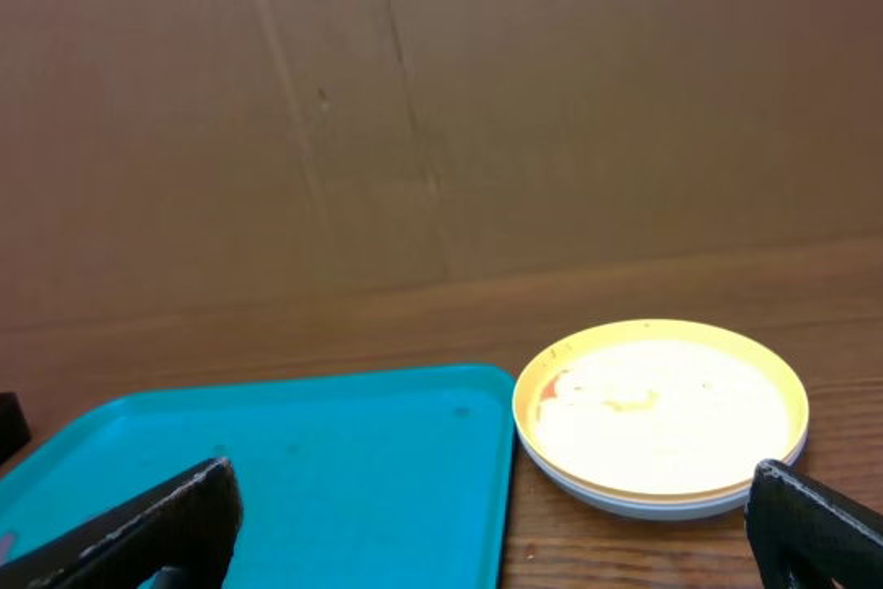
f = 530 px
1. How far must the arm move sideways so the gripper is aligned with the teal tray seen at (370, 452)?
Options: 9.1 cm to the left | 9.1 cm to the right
9.1 cm to the left
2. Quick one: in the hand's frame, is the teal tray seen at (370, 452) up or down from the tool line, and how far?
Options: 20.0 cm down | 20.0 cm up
20.0 cm down
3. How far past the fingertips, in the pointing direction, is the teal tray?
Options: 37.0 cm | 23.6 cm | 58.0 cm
23.6 cm
